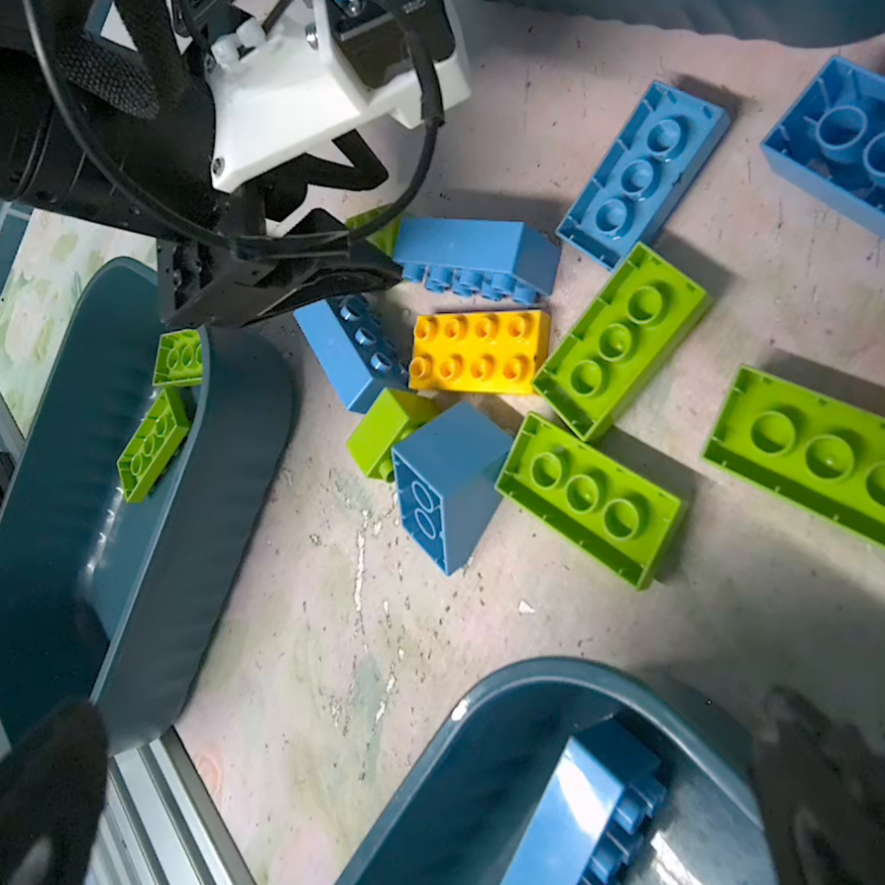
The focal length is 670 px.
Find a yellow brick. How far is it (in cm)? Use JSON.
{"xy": [477, 353], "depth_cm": 28.1}
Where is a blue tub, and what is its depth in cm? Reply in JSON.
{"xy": [107, 580], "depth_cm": 44.1}
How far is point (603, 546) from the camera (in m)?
0.232
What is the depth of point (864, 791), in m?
0.070
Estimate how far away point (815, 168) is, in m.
0.216
